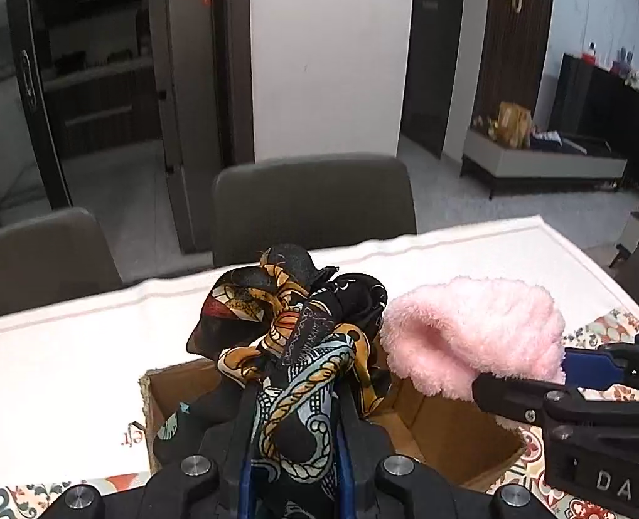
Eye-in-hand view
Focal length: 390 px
Depth reading at point (x=220, y=104)? Give it in feet. A rough figure will do.
I'd say 4 ft.
Looking at this photo, what's the depth of point (x=328, y=57)? Give it in feet. A rough figure will do.
It's roughly 4 ft from the lens.
which one is more distant point (x=476, y=313) or point (x=434, y=117)
Point (x=434, y=117) is the farther one.
Find the real distance, not the image one, between point (x=328, y=57) and point (x=434, y=117). Give it in feet. A rough figure will do.
About 7 ft apart.
Given point (x=319, y=457) and point (x=87, y=437), return the one closer to the camera.
Point (x=319, y=457) is closer.
How long would a straight line from point (x=476, y=313) to point (x=399, y=145) be? Give it in feet. A rough figure will do.
It's about 11 ft.
